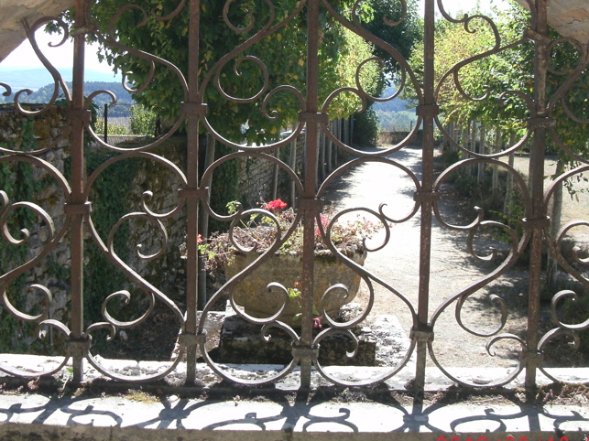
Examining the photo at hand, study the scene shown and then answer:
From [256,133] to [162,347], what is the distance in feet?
8.06

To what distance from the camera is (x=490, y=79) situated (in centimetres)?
677

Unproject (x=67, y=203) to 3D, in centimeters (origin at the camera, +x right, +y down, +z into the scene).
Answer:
(-76, -6, 222)

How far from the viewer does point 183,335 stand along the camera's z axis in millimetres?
2249

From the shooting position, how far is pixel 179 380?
7.62 ft

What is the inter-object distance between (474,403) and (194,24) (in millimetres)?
1547

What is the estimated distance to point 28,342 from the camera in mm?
5283

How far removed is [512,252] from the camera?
2218 millimetres

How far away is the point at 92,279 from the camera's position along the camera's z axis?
20.9 ft

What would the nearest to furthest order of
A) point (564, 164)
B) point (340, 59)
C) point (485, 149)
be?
point (564, 164) → point (340, 59) → point (485, 149)

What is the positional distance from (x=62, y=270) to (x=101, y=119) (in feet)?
12.6

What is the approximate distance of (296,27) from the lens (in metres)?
7.26

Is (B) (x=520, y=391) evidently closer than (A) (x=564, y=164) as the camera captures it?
Yes

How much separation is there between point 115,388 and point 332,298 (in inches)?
87.8

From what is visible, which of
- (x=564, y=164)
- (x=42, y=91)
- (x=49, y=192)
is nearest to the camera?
(x=42, y=91)

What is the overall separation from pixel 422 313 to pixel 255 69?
4840 mm

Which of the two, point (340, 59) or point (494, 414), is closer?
point (494, 414)

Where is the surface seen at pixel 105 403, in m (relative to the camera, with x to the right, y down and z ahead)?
(-0.62, 0.60, 2.19)

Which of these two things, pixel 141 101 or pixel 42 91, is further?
pixel 141 101

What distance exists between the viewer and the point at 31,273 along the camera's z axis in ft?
17.8

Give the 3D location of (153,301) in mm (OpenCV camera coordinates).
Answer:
(-489, 280, 2306)

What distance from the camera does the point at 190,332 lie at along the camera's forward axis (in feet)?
7.41

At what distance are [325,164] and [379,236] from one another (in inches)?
351
